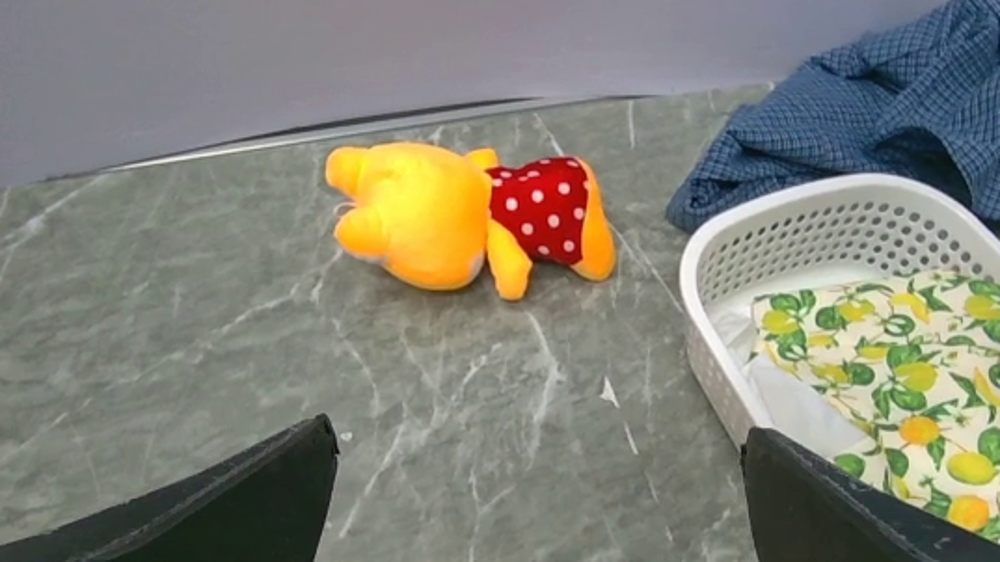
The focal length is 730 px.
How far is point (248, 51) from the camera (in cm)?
54.1
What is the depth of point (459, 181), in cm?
48.7
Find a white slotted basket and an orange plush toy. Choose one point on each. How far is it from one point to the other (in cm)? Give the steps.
White slotted basket: pixel (840, 229), depth ≈ 54.6 cm
Orange plush toy: pixel (440, 211), depth ≈ 47.9 cm
Difference across the image ≈ 28.9 cm
Depth difference = 54.6 − 47.9 = 6.7 cm
Distance = √(difference across the image² + depth difference²) = √(28.9² + 6.7²) = 29.7 cm
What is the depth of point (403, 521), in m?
0.444
